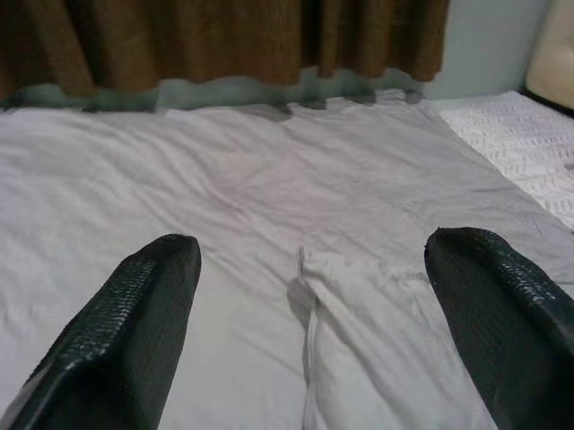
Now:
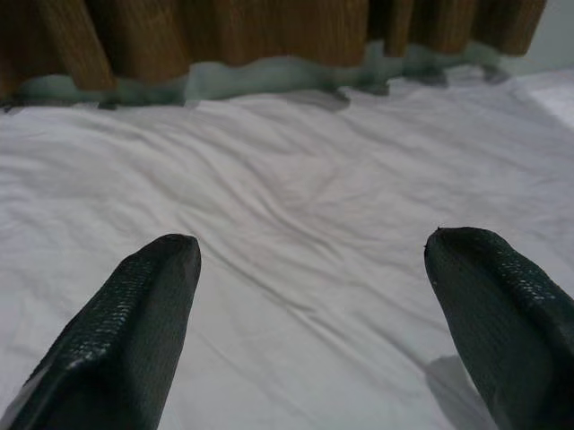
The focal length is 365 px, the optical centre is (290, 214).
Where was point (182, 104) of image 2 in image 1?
[153, 112]
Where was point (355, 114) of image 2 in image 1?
[293, 123]
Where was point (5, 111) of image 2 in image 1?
[4, 110]
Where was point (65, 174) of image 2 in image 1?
[49, 159]
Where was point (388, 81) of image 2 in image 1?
[327, 99]
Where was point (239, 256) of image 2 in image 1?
[176, 218]
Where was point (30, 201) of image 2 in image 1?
[19, 177]
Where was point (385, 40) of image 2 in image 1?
[318, 65]
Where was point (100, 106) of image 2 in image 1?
[83, 110]
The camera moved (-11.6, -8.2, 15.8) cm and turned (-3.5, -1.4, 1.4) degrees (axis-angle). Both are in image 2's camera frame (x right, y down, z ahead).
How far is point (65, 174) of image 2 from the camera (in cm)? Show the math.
Same point in image 1: (49, 159)
Lens distortion: small
Without the rotation = (49, 159) rotated by (3.5, 1.4, -1.4) degrees = (58, 143)
Parallax in y = 143 - 174 = -31 px
Pixels from centre = 143 - 214 = -71 px
Depth = (focal length * move down - pixels from centre * move ahead) / parallax = (365 * (-8.2) - (-71) * 15.8) / (-31) = (-2993 - (-1121.8)) / (-31) = -1871.2 / (-31) = 60.4 cm
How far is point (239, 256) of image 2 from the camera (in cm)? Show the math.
Same point in image 1: (176, 218)
Lens distortion: small
Without the rotation = (176, 218) rotated by (3.5, 1.4, -1.4) degrees = (185, 198)
Parallax in y = 198 - 256 = -58 px
Pixels from centre = 198 - 214 = -16 px
Depth = (focal length * move down - pixels from centre * move ahead) / parallax = (365 * (-8.2) - (-16) * 15.8) / (-58) = (-2993 - (-252.8)) / (-58) = -2740.2 / (-58) = 47.2 cm
